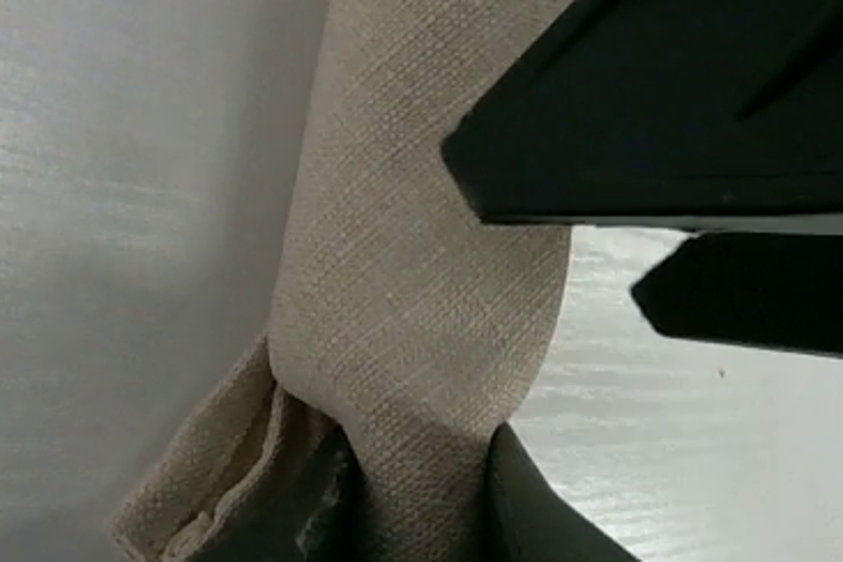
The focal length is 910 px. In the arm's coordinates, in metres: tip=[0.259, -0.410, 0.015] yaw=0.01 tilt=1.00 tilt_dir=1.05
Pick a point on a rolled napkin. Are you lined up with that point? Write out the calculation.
Rolled napkin: pixel (422, 233)
Spot straight below the gripper: (375, 432)
Offset right in the picture: about -0.013 m, ignoring height (the point only appears right of the landing spot because of the viewpoint)
Offset up in the picture: about 0.033 m
Picture right, in the arm's axes = (cos(yaw), sin(yaw)) = (cos(0.01), sin(0.01)) = (1.000, 0.010)
Picture up, in the arm's axes = (-sin(yaw), cos(yaw)) = (-0.010, 1.000)
Move = offset right * picture right + offset up * picture up = -0.013 * (1.000, 0.010) + 0.033 * (-0.010, 1.000) = (-0.013, 0.033) m
Target = tip + move = (0.259, -0.410) + (-0.013, 0.033) = (0.246, -0.377) m
Length of the move = sqrt((-0.013)^2 + 0.033^2) = 0.035 m
Lined up (within 0.02 m)? 0.035 >= 0.02, so no
